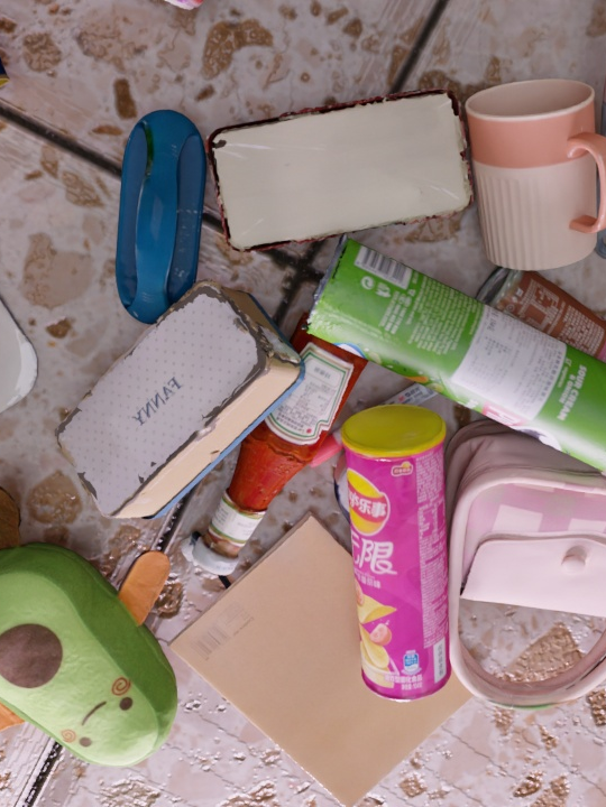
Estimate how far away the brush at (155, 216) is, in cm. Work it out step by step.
Edge pixels: (170, 109), (151, 323)
True span across the view ~ 14.3 cm
Span in the image = sqrt((170 - 151)**2 + (323 - 109)**2) = 215 px
Focal length ~ 1030 px
Depth = focal length * true span / span in the image = 1030 * 14.3 / 215 = 68.5 cm
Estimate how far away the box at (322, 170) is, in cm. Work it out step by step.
Edge pixels: (215, 194), (467, 145)
True span across the view ~ 17.1 cm
Span in the image = sqrt((467 - 215)**2 + (194 - 145)**2) = 257 px
Depth = focal length * true span / span in the image = 1030 * 17.1 / 257 = 68.5 cm
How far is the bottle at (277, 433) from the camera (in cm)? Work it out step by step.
Edge pixels: (331, 344), (213, 574)
True span across the view ~ 18.7 cm
Span in the image = sqrt((331 - 213)**2 + (574 - 344)**2) = 259 px
Depth = focal length * true span / span in the image = 1030 * 18.7 / 259 = 74.4 cm
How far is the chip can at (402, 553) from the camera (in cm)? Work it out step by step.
Edge pixels: (390, 404), (396, 701)
True span across the view ~ 21.2 cm
Span in the image = sqrt((396 - 390)**2 + (701 - 404)**2) = 297 px
Depth = focal length * true span / span in the image = 1030 * 21.2 / 297 = 73.5 cm
